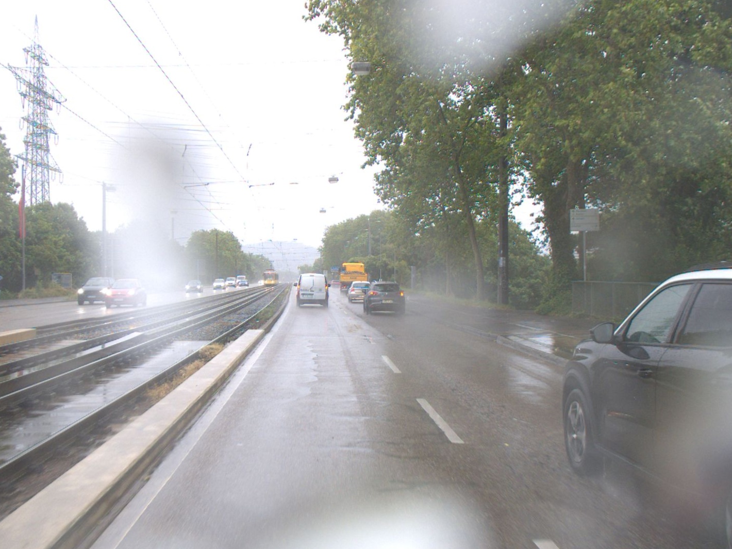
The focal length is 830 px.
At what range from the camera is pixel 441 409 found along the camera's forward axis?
33.1ft

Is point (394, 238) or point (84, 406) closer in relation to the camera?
point (84, 406)

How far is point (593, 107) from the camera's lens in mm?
23704

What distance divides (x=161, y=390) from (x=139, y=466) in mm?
5374

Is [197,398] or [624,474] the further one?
[197,398]

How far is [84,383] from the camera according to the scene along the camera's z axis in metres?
13.2

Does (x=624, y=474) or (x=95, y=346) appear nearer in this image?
(x=624, y=474)

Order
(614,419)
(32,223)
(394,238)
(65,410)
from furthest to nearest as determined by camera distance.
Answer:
(32,223)
(394,238)
(65,410)
(614,419)

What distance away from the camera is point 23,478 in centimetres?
671

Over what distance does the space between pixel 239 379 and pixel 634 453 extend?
7.86 metres

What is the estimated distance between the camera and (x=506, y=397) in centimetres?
1114

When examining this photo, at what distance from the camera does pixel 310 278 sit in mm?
44339

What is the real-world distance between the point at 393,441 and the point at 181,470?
230 cm

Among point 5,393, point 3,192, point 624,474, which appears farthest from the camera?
point 3,192

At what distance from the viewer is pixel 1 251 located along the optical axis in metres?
66.5

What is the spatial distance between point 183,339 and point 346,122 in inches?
494

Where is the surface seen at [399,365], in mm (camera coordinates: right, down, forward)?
(622, 1594, 15272)

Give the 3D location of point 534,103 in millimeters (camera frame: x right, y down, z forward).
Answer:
(4725, -4565, 23548)

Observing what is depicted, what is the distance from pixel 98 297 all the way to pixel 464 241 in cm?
2302

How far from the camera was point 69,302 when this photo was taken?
6229 cm

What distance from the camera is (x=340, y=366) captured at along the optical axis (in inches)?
576

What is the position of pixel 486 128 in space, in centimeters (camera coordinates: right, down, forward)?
(666, -764, 4607)

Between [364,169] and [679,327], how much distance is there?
30453mm
